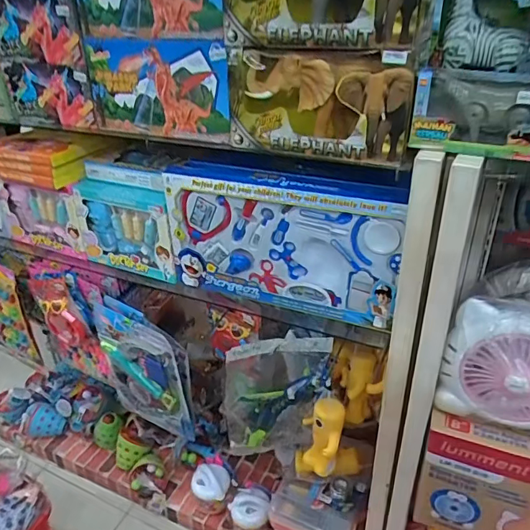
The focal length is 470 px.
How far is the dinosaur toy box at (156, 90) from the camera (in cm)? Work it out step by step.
Endpoints: (92, 92), (229, 92)
Actual span ≈ 25.4 cm
Span in the image = 229 − 92 = 137 px
Distance = focal length × actual span ÷ span in the image = 470 × 25.4 ÷ 137 = 87.1 cm
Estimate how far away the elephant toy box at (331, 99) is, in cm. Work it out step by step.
Endpoints: (229, 94), (411, 111)
Actual span ≈ 29.6 cm
Span in the image = √((411 − 229)² + (111 − 94)²) = 183 px
Distance = focal length × actual span ÷ span in the image = 470 × 29.6 ÷ 183 = 76.0 cm
